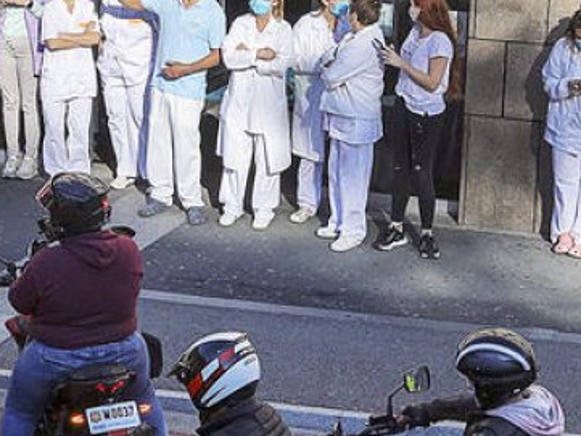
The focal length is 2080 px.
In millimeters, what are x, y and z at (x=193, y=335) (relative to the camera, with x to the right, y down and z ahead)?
(-577, 700, 12469)

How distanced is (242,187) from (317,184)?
0.54 meters

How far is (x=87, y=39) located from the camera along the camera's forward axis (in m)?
15.0

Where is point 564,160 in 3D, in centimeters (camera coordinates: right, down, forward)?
(183, -39, 1402)

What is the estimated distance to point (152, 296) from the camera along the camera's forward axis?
1317 centimetres

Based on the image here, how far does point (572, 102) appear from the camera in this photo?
545 inches

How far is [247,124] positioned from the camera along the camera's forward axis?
14.6 m

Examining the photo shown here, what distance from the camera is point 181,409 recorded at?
11535 mm

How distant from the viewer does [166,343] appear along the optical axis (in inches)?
486

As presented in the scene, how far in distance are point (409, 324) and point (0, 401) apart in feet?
8.69

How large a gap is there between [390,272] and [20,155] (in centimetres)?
355

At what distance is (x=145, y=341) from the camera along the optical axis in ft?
31.7

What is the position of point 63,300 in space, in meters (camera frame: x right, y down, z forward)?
(-1.00, 0.36, 9.18)

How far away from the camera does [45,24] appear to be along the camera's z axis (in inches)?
591

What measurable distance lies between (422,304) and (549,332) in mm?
912

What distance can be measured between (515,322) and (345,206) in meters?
1.89

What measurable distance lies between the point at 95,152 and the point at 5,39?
1341 millimetres

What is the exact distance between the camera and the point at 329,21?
14.4 meters
